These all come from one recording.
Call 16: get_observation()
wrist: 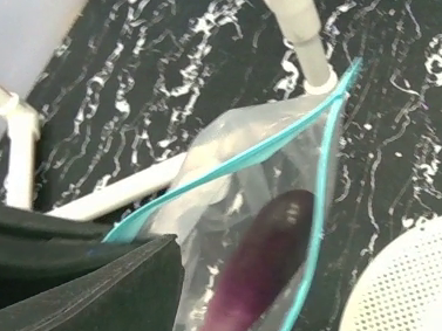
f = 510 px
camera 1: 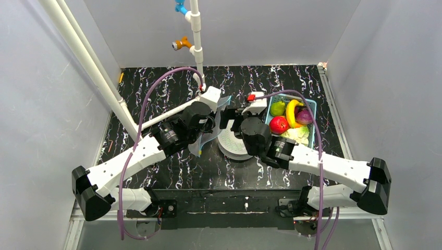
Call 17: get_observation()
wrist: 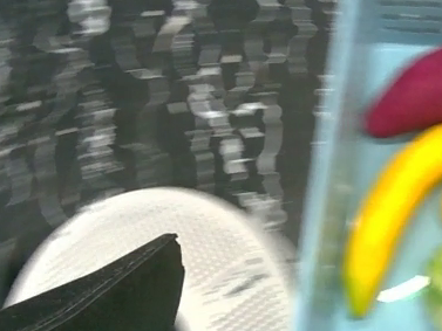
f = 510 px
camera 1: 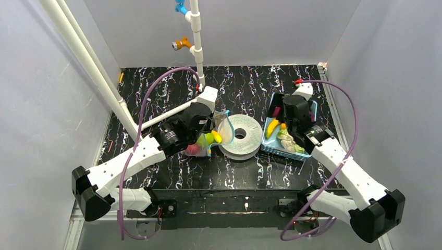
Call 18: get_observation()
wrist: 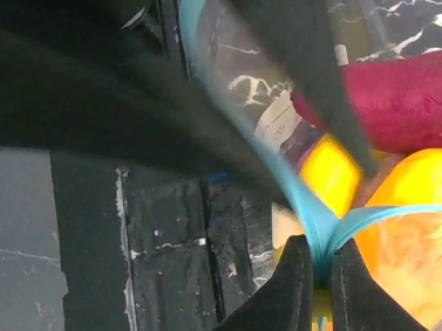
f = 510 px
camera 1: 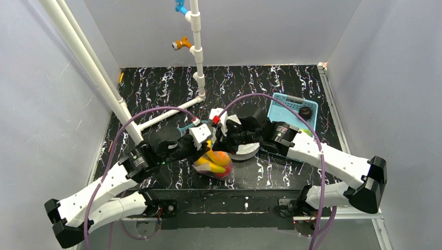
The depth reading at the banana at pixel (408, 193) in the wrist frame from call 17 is 312 millimeters.
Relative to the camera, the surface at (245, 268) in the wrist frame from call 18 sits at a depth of 384 millimeters.
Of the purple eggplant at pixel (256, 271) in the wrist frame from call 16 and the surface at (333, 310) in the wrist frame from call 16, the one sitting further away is the surface at (333, 310) in the wrist frame from call 16.
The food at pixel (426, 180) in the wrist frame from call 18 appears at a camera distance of 197 millimeters.
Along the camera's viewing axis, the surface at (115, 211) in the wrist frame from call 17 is 351 millimeters out.
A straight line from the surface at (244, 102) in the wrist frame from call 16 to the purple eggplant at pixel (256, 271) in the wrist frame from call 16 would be 437 millimeters long.
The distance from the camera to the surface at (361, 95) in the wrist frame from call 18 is 226 millimeters.
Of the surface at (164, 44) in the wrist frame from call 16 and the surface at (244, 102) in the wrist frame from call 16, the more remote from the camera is the surface at (164, 44) in the wrist frame from call 16.
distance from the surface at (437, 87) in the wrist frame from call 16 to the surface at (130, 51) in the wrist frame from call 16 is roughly 427 millimeters
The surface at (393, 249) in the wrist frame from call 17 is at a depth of 316 millimeters.
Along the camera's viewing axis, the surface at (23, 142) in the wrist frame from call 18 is 88 millimeters out.
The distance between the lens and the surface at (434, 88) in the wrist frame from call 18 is 211 millimeters.
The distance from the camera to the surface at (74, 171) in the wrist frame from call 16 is 649 millimeters.
